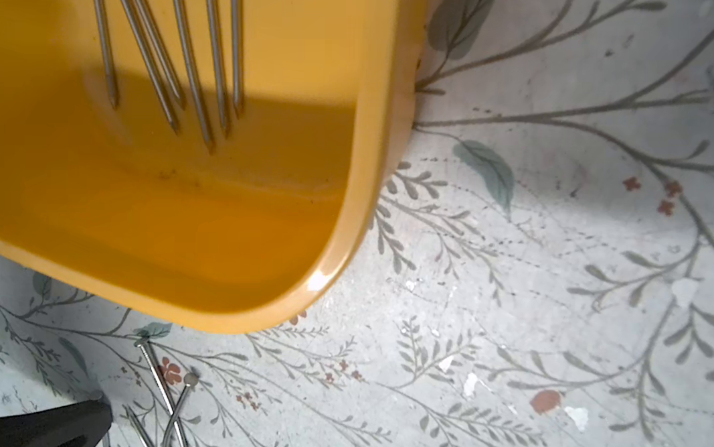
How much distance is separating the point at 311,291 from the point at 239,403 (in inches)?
5.69

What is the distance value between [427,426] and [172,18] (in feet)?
0.564

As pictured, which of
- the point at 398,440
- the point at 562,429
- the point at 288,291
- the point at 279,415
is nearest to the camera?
the point at 288,291

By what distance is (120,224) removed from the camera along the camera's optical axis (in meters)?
0.148

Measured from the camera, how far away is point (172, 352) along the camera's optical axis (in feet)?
0.739

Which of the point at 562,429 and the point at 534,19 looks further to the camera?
the point at 562,429

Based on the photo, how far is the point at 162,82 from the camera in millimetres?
176

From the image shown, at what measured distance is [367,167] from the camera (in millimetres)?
84

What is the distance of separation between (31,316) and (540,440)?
27.8cm

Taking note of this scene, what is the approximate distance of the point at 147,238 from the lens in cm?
14.3

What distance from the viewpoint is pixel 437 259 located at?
0.507ft

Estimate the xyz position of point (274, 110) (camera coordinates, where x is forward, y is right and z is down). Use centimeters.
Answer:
(16.0, -2.9, -3.7)

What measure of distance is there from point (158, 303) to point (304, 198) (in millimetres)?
64

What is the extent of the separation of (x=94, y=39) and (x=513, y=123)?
162 mm

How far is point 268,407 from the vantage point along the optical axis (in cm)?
20.9

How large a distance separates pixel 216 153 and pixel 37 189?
0.059 meters

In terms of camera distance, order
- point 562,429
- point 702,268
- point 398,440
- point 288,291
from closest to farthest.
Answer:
1. point 288,291
2. point 702,268
3. point 562,429
4. point 398,440

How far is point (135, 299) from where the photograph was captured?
120 mm

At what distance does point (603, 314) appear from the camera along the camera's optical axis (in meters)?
0.137

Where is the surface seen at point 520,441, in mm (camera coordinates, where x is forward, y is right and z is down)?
(161, 60, 75)

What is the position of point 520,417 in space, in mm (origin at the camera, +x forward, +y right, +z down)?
(159, 59, 65)

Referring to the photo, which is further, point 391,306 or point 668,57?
point 391,306

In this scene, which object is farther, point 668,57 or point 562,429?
point 562,429
